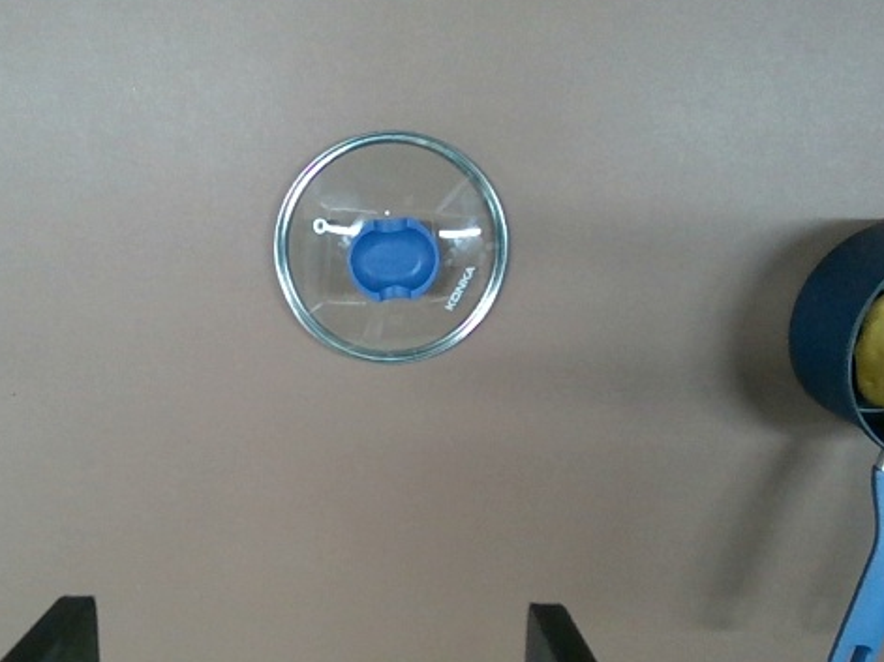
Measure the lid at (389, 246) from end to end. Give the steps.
Actual size: about 17.2 cm
Edges: (274, 246), (505, 246)
Apparent size = 505 - 274 = 231 px
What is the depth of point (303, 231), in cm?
54.5
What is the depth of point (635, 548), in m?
0.611
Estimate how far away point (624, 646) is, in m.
0.637
